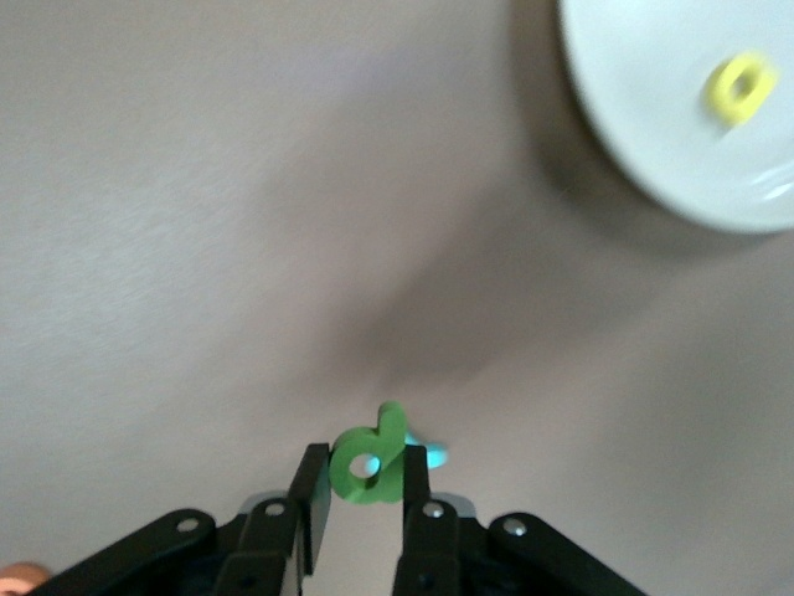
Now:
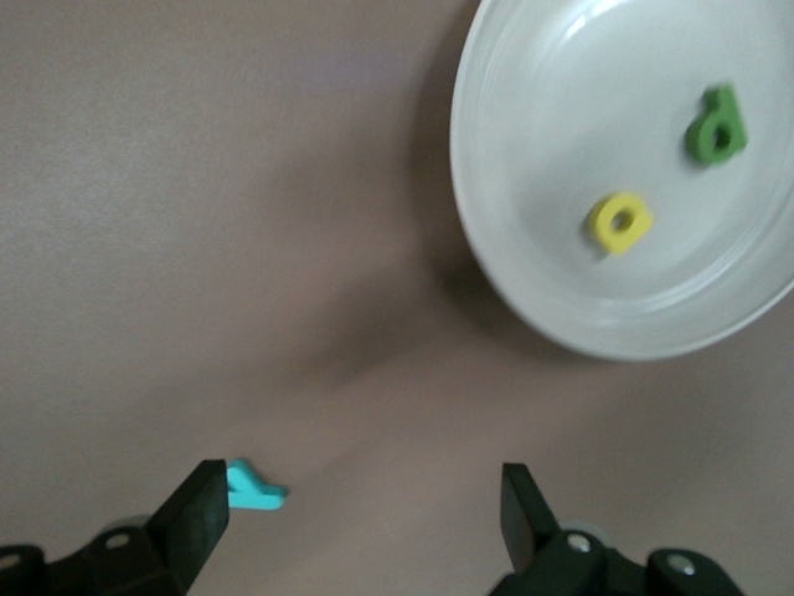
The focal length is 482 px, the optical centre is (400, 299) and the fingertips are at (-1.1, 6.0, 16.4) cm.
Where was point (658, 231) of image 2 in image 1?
[782, 89]
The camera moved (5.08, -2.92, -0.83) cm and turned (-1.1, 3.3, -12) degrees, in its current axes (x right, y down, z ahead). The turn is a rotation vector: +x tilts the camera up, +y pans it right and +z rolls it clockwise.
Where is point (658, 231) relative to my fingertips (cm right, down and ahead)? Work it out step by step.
Match in image 1: (782, 89)
Lens distortion: small
With the camera's turn undone = (782, 89) rotated by (1.1, -3.3, 12) degrees = (775, 166)
Disparity in x = 775 − 658 = 117 px
Pixels from centre = 775 − 400 = 375 px
Depth = (focal length × move right − pixels from centre × move ahead) / disparity = (482 × 5.08 − 375 × (-0.83)) / 117 = (2448.56 − (-311.25)) / 117 = 2759.81 / 117 = 23.6 cm
Right of the camera ≈ 12.8 cm
Down from the camera ≈ -3.4 cm
From the fingertips = (right, down, depth) − fingertips = (12.8, -3.4, 23.6) − (-1.1, 6.0, 16.4) = (13.9, -9.4, 7.2) cm
Between the fingers? no
